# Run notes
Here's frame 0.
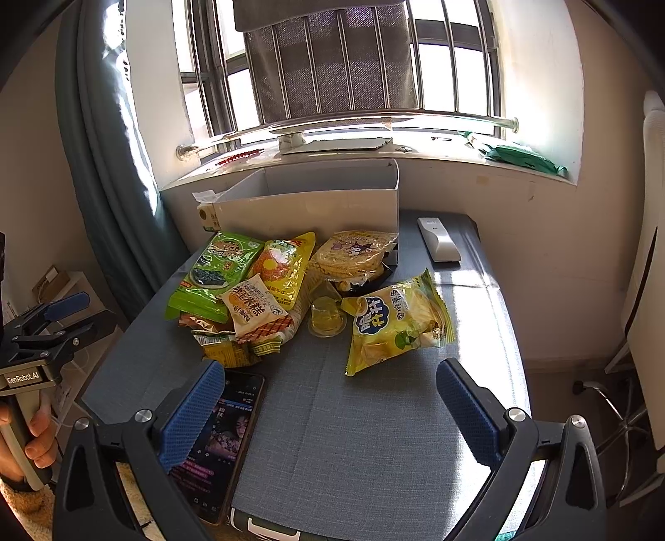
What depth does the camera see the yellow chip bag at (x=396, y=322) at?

Roughly 235 millimeters.

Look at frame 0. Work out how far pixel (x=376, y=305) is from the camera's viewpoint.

Roughly 252 millimeters.

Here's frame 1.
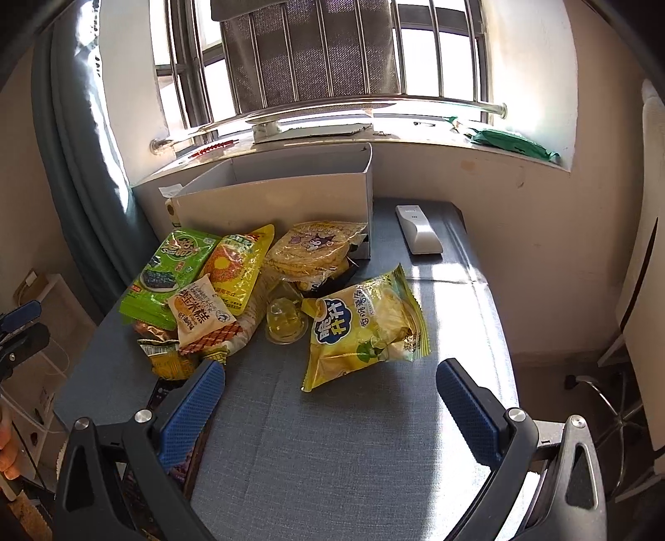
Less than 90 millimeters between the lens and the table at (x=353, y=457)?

No.

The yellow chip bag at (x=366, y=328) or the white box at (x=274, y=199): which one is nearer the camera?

The yellow chip bag.

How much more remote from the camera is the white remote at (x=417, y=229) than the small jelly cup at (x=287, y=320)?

Roughly 75 millimeters.

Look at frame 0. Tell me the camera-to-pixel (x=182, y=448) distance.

Roughly 64 millimeters.

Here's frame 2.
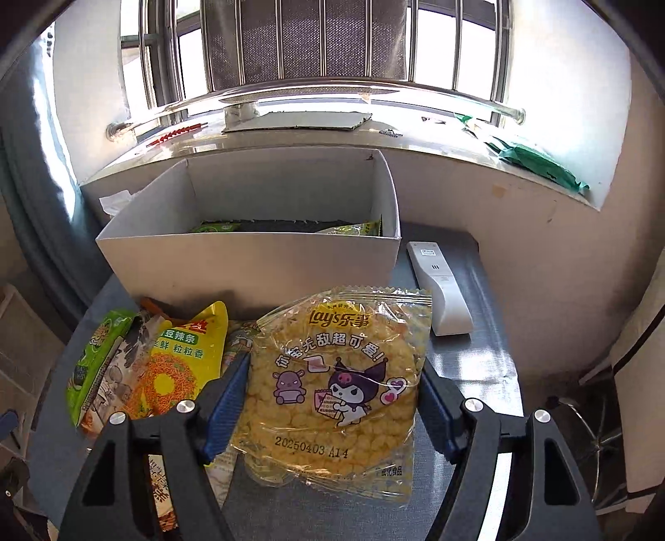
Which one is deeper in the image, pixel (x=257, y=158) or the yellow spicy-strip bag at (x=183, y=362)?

Pixel (x=257, y=158).

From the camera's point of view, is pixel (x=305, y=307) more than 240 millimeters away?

No.

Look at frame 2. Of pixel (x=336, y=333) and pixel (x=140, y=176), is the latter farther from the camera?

Yes.

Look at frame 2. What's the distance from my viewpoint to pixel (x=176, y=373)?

Roughly 151 millimeters.

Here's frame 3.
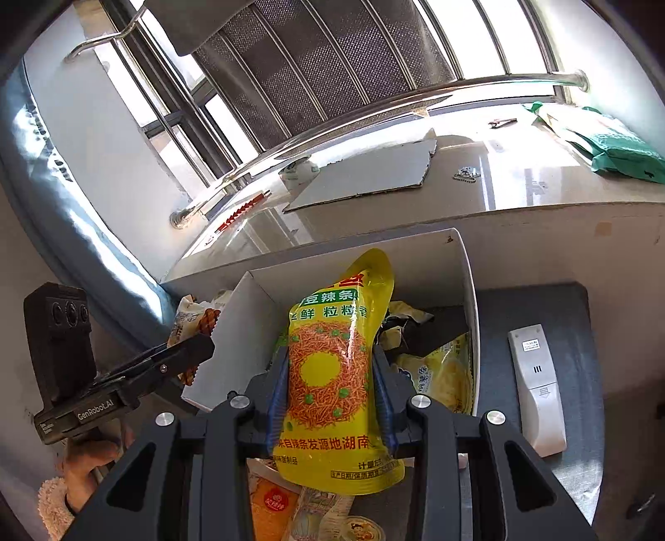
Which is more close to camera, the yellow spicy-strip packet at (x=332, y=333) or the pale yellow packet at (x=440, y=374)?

The yellow spicy-strip packet.

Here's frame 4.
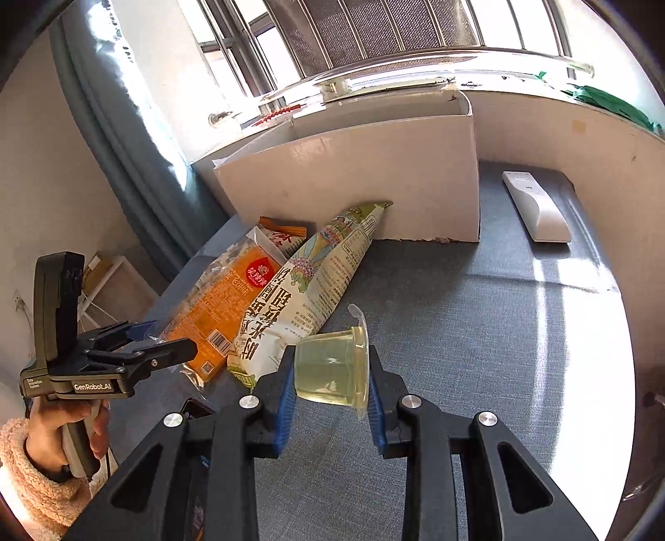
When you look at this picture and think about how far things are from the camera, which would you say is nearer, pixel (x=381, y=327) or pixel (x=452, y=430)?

Pixel (x=452, y=430).

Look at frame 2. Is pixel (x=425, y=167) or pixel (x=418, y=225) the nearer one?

Pixel (x=425, y=167).

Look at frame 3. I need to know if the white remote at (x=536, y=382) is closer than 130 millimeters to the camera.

No.

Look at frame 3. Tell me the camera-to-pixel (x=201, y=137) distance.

Roughly 791 millimeters.

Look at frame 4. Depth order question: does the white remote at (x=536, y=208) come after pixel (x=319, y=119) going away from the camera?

No.

